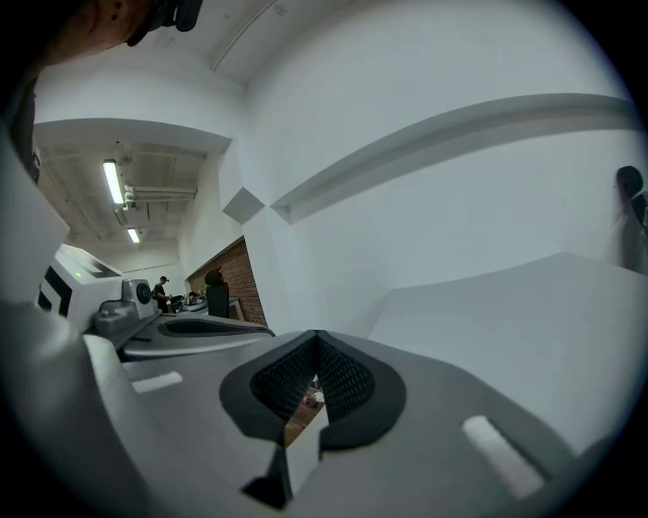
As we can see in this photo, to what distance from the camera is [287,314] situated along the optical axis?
3.528 feet

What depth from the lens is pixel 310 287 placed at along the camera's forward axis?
44.95 inches

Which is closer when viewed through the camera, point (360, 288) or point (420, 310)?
point (420, 310)

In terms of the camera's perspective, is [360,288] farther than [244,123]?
No

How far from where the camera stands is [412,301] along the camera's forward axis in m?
0.572

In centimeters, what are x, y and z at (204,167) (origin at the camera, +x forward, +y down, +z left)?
(197.2, -148.9, 198.8)

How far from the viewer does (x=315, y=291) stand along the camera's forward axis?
112.3cm

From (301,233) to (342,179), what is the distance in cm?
47.7

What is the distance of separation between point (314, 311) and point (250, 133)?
1.573 m

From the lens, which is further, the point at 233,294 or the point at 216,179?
the point at 233,294

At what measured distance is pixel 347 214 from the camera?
88.8 cm

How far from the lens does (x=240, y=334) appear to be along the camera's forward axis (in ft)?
0.328

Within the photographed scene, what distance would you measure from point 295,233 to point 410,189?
32.33 inches

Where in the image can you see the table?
[528, 313]

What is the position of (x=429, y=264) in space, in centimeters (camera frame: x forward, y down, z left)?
(67.3, 4.3, -53.7)

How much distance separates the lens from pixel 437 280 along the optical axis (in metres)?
0.657

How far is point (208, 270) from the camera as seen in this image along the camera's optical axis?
2.601m

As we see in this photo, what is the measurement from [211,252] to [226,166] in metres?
1.514
